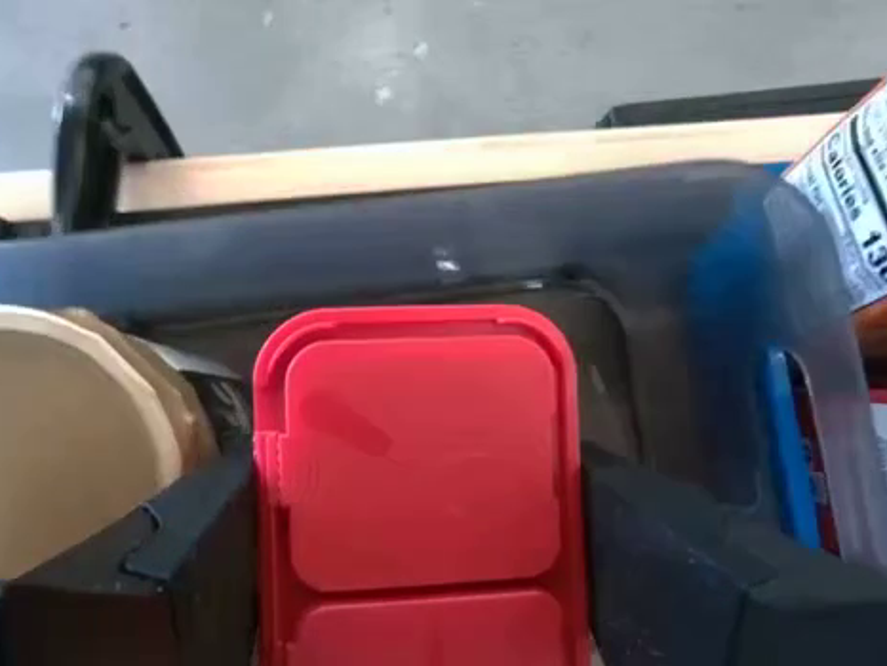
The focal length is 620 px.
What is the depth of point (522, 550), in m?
0.085
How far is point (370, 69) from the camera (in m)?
1.076
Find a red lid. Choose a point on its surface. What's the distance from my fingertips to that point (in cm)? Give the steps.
Where the fingertips would meet: at (414, 456), depth: about 11.0 cm
Red lid: at (421, 558), depth: about 8.4 cm
Ahead = object depth - fingertip depth = 8.4 - 11.0 = -2.6 cm
Right of the fingertips: about -0.1 cm
Down from the fingertips: about 1.0 cm
Total distance = sqrt(ahead^2 + right^2 + down^2) = sqrt((-2.6)^2 + (-0.1)^2 + 1.0^2) = 2.8 cm
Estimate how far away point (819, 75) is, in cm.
108.4
